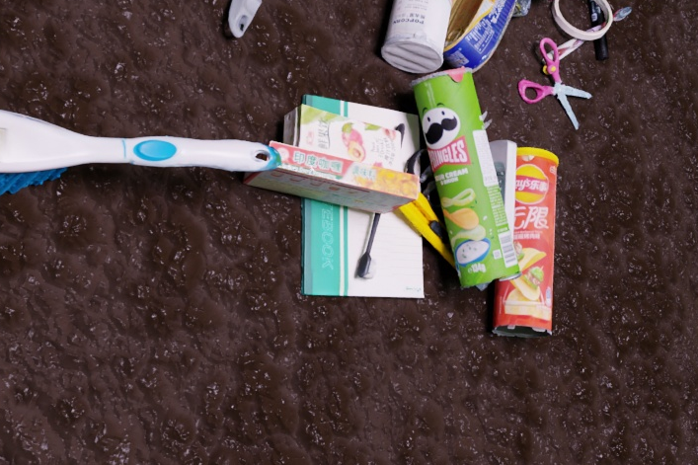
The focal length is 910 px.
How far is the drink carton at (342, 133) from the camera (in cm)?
92.8
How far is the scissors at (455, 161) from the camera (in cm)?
106.2
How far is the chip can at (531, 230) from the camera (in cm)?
107.0
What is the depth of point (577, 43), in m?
1.249
